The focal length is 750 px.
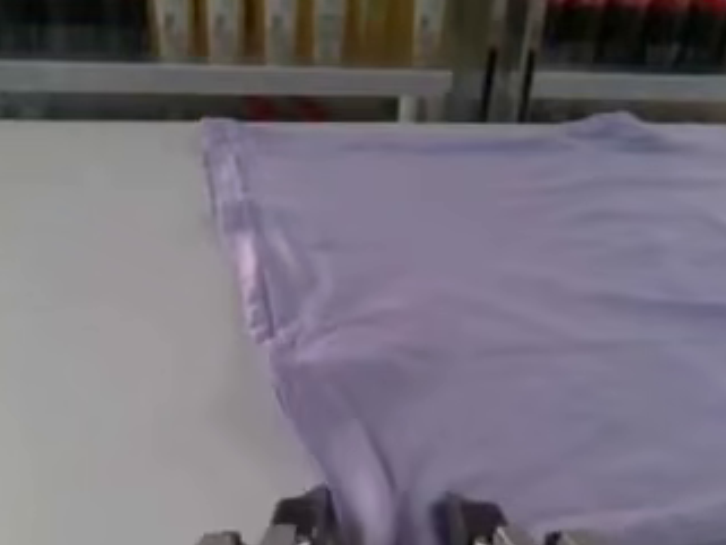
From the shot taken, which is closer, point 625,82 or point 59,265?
point 59,265

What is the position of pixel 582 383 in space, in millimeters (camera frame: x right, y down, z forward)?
(91, 46, 310)

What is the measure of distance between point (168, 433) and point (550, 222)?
0.285 metres

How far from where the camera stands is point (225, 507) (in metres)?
0.231

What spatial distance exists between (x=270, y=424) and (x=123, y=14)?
0.905 m

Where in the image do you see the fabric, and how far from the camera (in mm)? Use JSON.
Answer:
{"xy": [636, 297], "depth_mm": 381}

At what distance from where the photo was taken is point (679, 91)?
4.057ft

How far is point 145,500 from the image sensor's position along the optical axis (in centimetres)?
23.1

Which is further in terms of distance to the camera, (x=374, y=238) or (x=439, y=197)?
(x=439, y=197)

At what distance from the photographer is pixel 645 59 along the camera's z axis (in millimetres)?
1233

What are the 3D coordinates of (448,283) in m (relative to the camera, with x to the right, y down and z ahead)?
(0.043, 0.006, 0.376)

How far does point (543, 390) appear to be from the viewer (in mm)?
303

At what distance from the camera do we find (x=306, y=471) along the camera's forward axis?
9.83 inches

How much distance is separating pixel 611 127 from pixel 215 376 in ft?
1.499

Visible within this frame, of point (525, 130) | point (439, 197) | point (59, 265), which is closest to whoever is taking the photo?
point (59, 265)

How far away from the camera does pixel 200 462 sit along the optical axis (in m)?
0.249

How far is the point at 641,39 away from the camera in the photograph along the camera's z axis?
3.972ft

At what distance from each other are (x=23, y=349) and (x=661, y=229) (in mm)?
366
